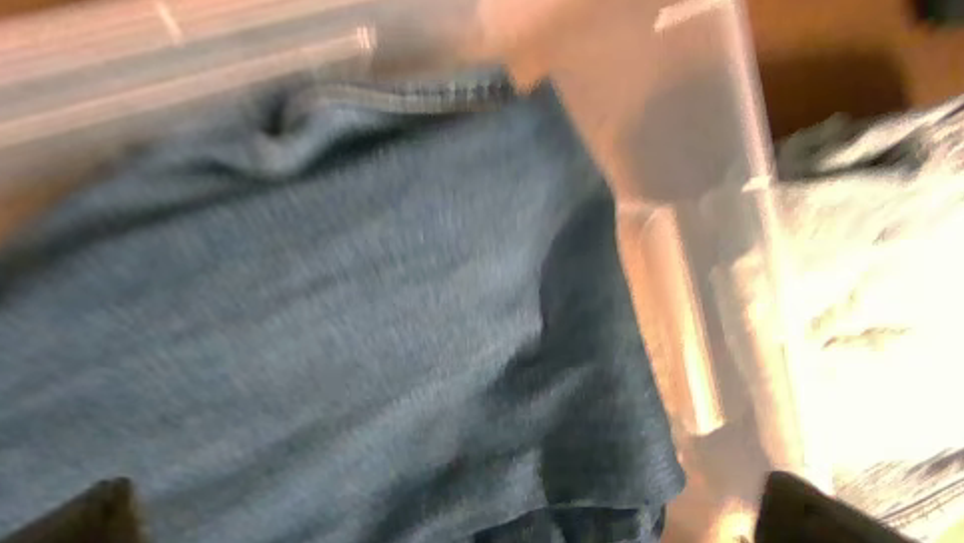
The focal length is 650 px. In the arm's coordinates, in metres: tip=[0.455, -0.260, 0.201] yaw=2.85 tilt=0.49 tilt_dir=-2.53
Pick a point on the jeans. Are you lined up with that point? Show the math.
Jeans: pixel (300, 330)
Going straight down, the gripper lands at: (328, 346)
Gap right in the image ≈ -0.009 m
Gap up in the image ≈ 0.007 m
Image right, in the arm's axes = (cos(yaw), sin(yaw)) = (cos(2.85), sin(2.85)) = (-0.958, 0.287)
Image up, in the arm's axes = (-sin(yaw), cos(yaw)) = (-0.287, -0.958)
Move = gap right · image right + gap up · image up = -0.009 · (-0.958, 0.287) + 0.007 · (-0.287, -0.958) = (0.007, -0.009) m
Target = tip + move = (0.455, -0.260) + (0.007, -0.009) = (0.462, -0.269) m
Length of the move = √(0.007² + (-0.009)²) = 0.011 m
Lined up (within 0.02 m)? 0.011 < 0.02, so yes
